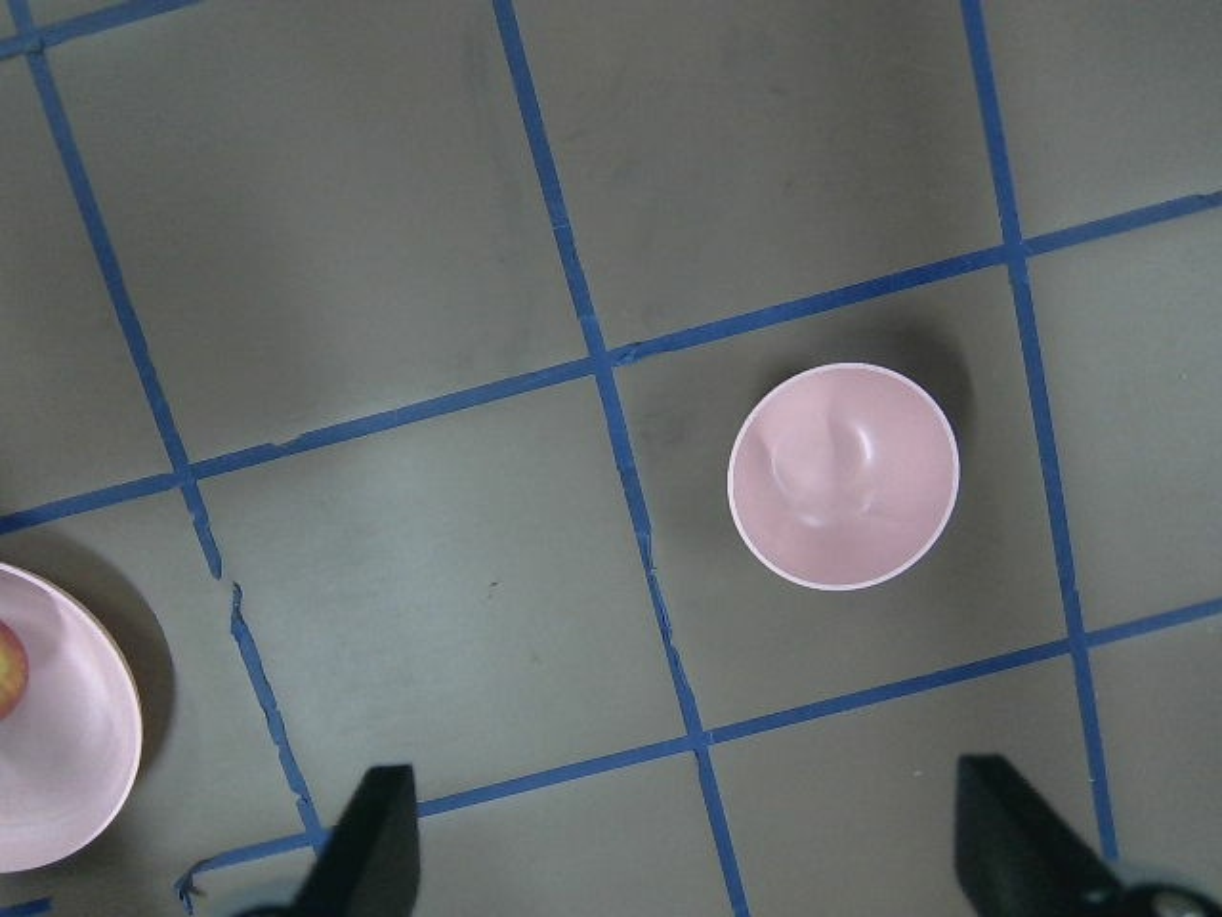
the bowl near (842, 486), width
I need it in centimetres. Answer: 11.9 cm
